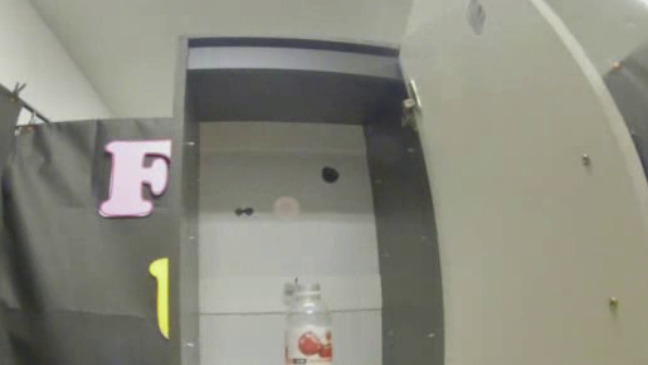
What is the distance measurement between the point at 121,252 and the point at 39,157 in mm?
614

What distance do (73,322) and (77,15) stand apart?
9.417ft

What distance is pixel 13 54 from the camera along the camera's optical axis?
6.533 ft

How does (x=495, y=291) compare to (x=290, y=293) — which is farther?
(x=290, y=293)

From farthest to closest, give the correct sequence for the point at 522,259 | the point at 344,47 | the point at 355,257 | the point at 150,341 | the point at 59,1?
the point at 59,1, the point at 150,341, the point at 355,257, the point at 344,47, the point at 522,259

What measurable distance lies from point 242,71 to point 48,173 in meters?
1.133

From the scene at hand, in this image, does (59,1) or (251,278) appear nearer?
(251,278)

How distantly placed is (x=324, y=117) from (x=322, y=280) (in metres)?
0.397

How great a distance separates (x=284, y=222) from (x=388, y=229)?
0.696 feet

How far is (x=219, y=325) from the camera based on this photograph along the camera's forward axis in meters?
0.697

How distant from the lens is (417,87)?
0.631 metres

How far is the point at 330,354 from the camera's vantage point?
49.2cm

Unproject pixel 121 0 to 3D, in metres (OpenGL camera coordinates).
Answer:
(-1.369, 1.694, -2.543)

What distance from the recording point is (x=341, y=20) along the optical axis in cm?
302.6

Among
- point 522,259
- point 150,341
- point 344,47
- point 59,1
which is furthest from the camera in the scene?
point 59,1

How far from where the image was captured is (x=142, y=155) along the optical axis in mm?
1504

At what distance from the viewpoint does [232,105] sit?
2.620ft

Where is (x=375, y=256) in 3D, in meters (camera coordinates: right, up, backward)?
(0.111, -0.169, -0.830)

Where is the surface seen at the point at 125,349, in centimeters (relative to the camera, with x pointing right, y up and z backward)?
(-57.4, -54.6, -97.4)

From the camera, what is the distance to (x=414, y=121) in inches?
25.65

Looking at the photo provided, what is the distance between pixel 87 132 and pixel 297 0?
79.62 inches

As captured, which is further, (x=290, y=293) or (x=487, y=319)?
(x=290, y=293)

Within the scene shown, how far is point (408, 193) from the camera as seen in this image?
688mm
